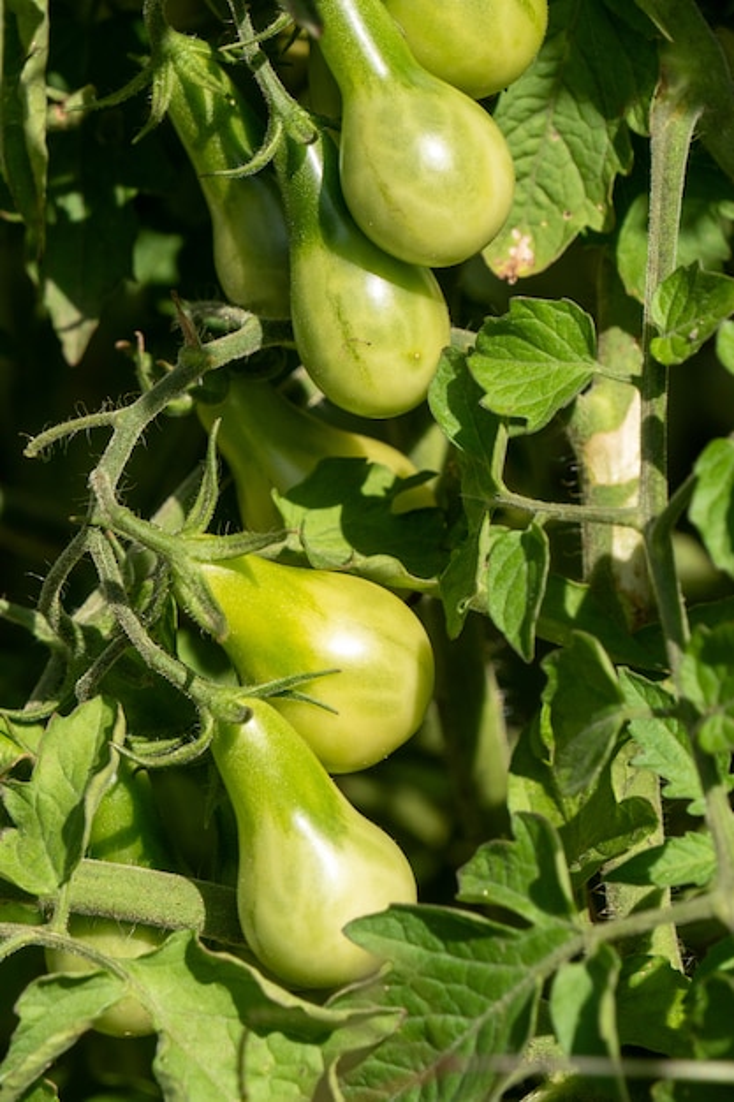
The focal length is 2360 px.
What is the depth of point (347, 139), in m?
0.369
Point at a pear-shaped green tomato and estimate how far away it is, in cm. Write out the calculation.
Position in the image: (303, 856)
Edges: (250, 701), (349, 983)
Apparent size = √((349 − 250)² + (983 − 701)²) = 299 px
Actual size ≈ 4.5 cm
Distance from the camera = focal length × actual size / apparent size = 2360 × 4.5 / 299 = 35.5 cm
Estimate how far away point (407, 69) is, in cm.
36.8
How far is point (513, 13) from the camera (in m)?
0.374
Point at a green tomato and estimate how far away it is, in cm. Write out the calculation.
Position in the image: (215, 154)
Edges: (169, 27), (275, 315)
Apparent size = √((275 − 169)² + (315 − 27)²) = 307 px
Actual size ≈ 5.1 cm
Distance from the camera = focal length × actual size / apparent size = 2360 × 5.1 / 307 = 39.2 cm
